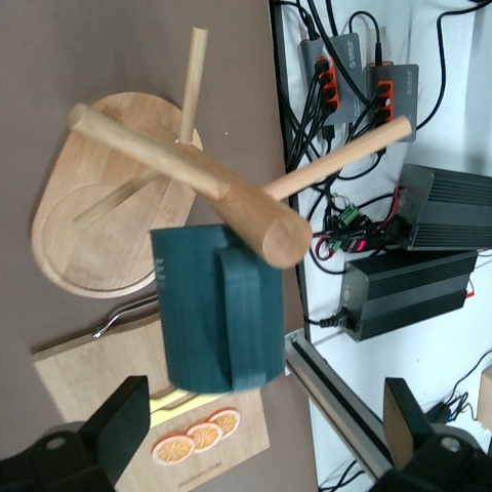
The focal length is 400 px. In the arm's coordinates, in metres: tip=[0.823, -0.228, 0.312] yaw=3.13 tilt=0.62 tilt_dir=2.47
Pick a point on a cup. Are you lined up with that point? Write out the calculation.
Cup: at (216, 308)
Going straight down, the gripper lands at: (225, 340)
Gap right in the image ≈ 0.002 m
Gap up in the image ≈ 0.009 m
Image right, in the arm's axes = (cos(yaw), sin(yaw)) = (cos(3.13), sin(3.13)) = (-1.000, 0.012)
Image up, in the arm's axes = (-sin(yaw), cos(yaw)) = (-0.012, -1.000)
Move = gap right × image right + gap up × image up = 0.002 × (-1.000, 0.012) + 0.009 × (-0.012, -1.000) = (-0.002, -0.009) m
Goal = tip + move = (0.823, -0.228) + (-0.002, -0.009) = (0.821, -0.237) m
Length of the move = √((-0.002)² + (-0.009)²) = 0.009 m
Lined up (within 0.02 m)? 0.009 < 0.02, so yes
